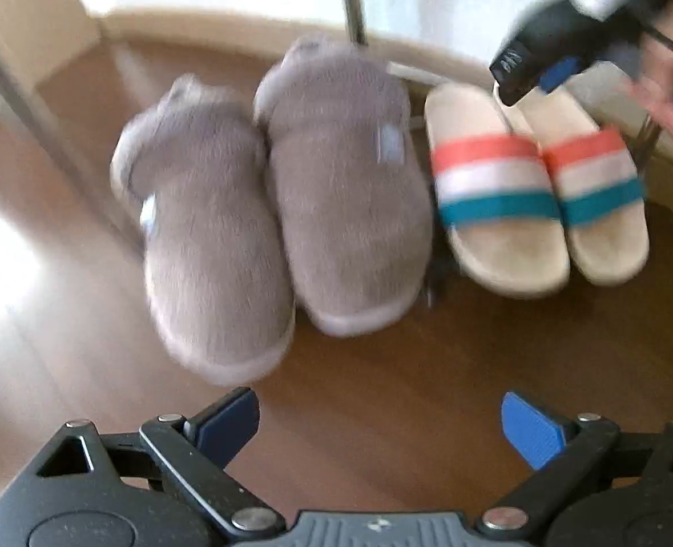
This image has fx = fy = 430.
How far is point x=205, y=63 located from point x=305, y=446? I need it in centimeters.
61.2 cm
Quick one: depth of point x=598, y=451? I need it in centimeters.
7.3 cm
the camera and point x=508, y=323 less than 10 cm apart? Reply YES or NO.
NO
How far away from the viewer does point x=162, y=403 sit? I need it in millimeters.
376 mm
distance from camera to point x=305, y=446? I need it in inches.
13.2 in
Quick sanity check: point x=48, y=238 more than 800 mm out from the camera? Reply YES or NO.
NO
